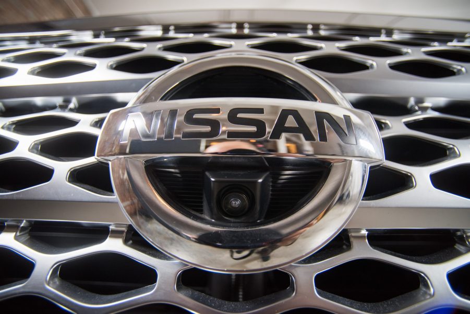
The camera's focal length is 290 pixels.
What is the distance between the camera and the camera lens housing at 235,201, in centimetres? Somewhere near 19.0 cm.
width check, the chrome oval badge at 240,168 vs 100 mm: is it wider Yes
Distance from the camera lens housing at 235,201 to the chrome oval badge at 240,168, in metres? Somewhere around 0.022 m.
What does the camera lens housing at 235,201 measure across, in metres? I'd say 0.021 m.
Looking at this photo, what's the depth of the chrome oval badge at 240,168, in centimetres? It's roughly 19.6 cm from the lens.
